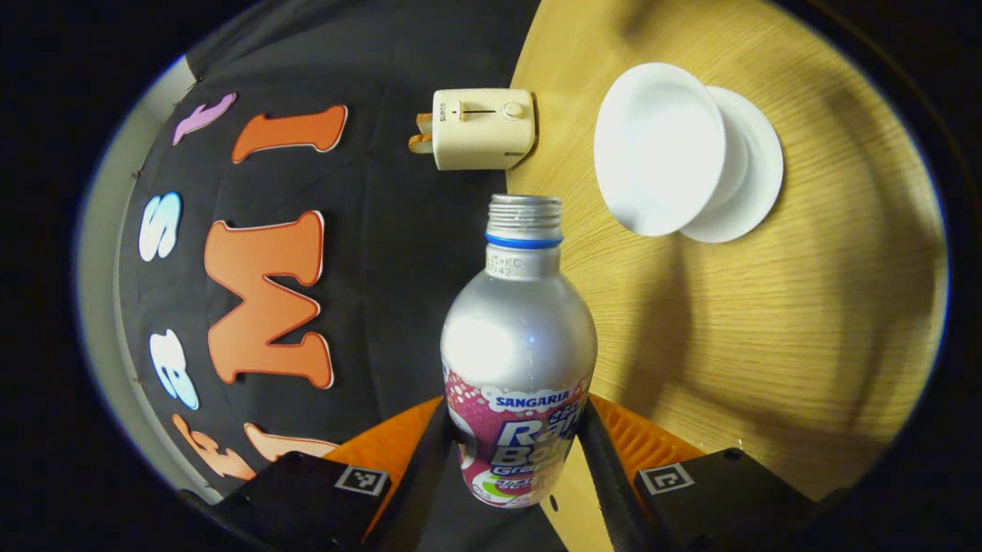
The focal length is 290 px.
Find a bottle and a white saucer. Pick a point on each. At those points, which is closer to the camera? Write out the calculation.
Bottle: at (517, 344), depth ≈ 8.6 cm
White saucer: at (712, 228), depth ≈ 10.7 cm
Compare the depths: 8.6 < 10.7
Closer to the camera: bottle
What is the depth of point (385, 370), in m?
0.45
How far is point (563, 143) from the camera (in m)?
0.30
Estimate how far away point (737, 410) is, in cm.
10.1
